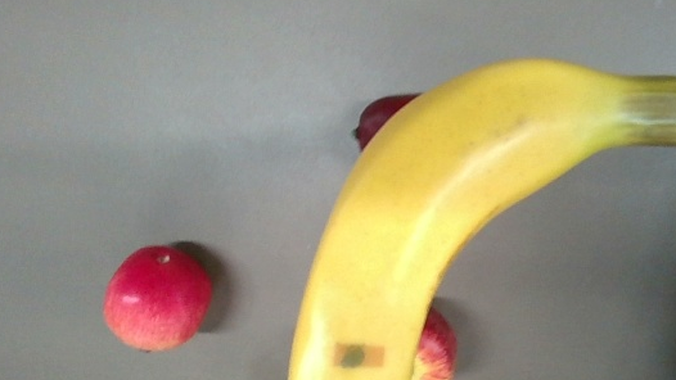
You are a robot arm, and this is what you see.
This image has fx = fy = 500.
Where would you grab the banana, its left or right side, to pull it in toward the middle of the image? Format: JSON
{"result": "left"}

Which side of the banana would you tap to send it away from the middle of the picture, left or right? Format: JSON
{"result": "left"}

